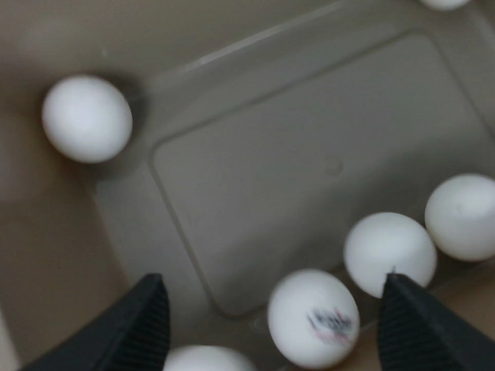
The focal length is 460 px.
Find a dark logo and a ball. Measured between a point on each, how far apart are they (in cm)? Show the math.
Dark logo: pixel (330, 323), depth ≈ 18.8 cm
Ball: pixel (470, 209), depth ≈ 20.3 cm
Gap across the image ≈ 7.8 cm
Depth gap = 20.3 − 18.8 = 1.5 cm
Total distance = √(gap across the image² + depth gap²) = √(7.8² + 1.5²) = 7.9 cm
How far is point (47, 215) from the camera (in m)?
0.190
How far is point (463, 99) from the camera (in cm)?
25.6
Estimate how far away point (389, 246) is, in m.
0.202
